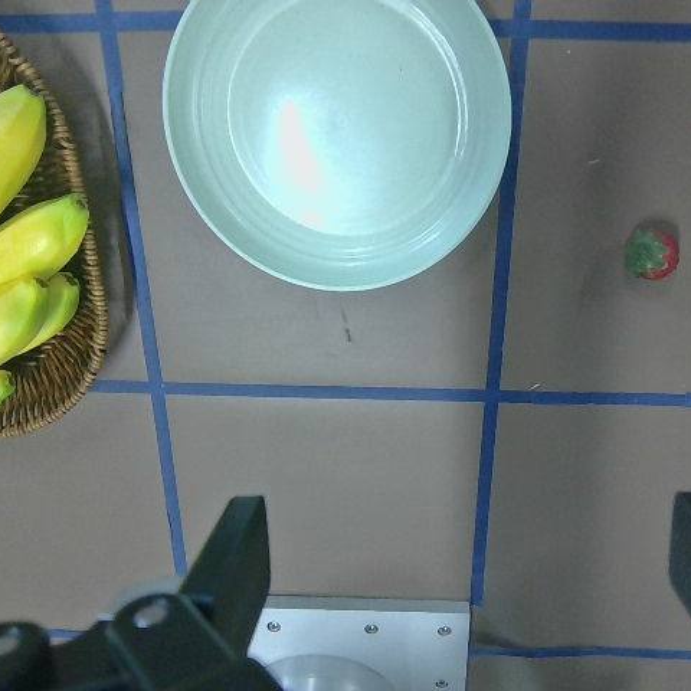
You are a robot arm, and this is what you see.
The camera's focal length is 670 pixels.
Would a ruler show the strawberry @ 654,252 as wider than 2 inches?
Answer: no
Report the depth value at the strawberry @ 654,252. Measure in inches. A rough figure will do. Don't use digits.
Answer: sixteen inches
